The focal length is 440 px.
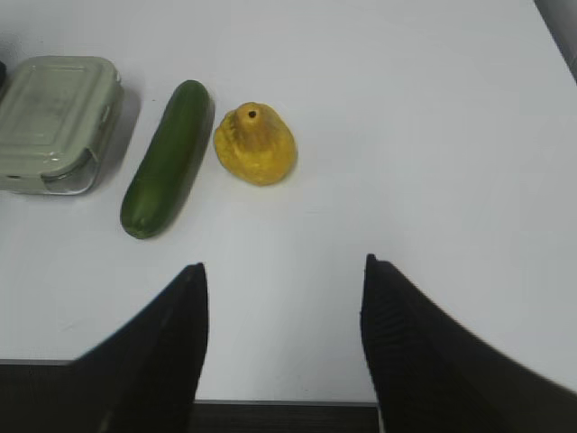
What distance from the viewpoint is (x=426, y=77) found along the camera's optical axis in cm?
48.6

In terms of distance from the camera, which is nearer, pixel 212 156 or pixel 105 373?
pixel 105 373

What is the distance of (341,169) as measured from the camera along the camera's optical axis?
420mm

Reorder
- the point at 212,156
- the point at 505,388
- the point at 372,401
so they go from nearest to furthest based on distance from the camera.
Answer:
the point at 505,388
the point at 372,401
the point at 212,156

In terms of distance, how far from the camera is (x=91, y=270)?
0.37m

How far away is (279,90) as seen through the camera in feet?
1.58

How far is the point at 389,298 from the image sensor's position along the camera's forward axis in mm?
104

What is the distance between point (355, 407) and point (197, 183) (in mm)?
234

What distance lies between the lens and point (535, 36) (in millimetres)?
518

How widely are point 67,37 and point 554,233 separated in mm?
567

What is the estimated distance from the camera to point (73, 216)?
400mm

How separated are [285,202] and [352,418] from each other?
182mm

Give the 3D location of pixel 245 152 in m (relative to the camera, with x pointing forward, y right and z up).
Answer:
(0.370, -0.038, 0.040)

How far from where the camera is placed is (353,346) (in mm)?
328

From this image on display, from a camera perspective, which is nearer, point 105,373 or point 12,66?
point 105,373

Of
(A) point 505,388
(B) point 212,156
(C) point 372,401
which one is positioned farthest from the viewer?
(B) point 212,156

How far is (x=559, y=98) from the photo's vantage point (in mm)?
461

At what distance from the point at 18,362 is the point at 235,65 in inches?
13.94

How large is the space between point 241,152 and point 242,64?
0.18 metres

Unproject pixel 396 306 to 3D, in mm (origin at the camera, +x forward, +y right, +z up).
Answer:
(100, 24, -24)

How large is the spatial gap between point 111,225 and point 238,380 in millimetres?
179

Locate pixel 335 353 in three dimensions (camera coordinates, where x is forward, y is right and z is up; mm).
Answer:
(326, 33, -112)
